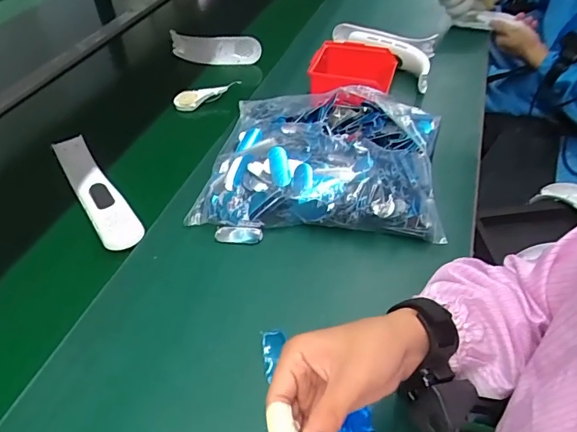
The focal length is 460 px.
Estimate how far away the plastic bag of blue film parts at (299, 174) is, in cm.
63.9
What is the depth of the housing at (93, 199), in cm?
61.6
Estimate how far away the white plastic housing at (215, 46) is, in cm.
94.6
